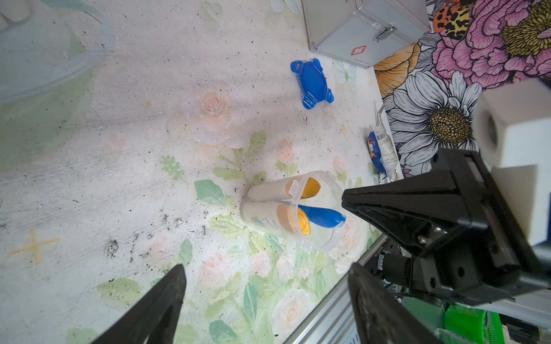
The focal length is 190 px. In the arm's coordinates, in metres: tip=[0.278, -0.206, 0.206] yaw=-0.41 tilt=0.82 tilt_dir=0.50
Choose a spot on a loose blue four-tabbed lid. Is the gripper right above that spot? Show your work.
Loose blue four-tabbed lid: pixel (312, 83)
Where the gripper would land: (189, 226)
Error right in the image ≈ 0.243 m
Error up in the image ≈ 0.268 m
Image right, in the arm's axes = (cos(yaw), sin(yaw)) = (cos(-0.41), sin(-0.41)) = (0.917, -0.399)
Image up, in the arm's axes = (-sin(yaw), cos(yaw)) = (0.399, 0.917)
Move = error right × image right + error up × image up = 0.243 × (0.917, -0.399) + 0.268 × (0.399, 0.917) = (0.330, 0.149) m
Target = tip + move = (0.278, -0.206) + (0.330, 0.149) = (0.608, -0.057) m
Length of the move = √(0.330² + 0.149²) = 0.362 m
Lined up (within 0.02 m)? 0.362 ≥ 0.02, so no
